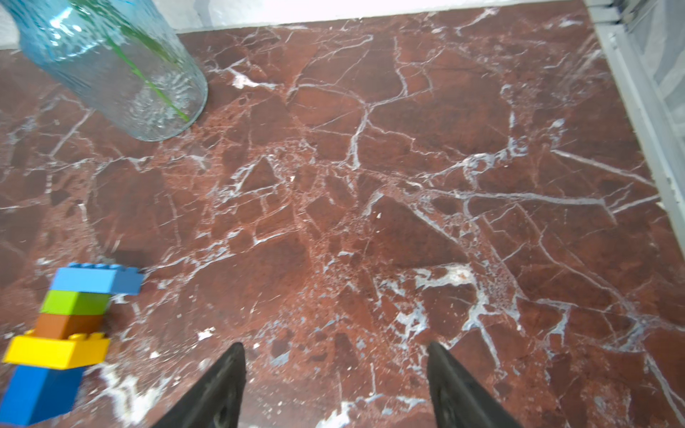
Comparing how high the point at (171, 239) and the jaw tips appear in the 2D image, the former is higher.
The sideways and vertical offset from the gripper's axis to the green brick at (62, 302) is 25cm left and 8cm down.
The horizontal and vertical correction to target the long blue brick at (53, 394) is 25cm left and 14cm down.
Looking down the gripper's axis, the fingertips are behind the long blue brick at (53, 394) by 6cm.
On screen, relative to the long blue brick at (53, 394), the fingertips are higher.
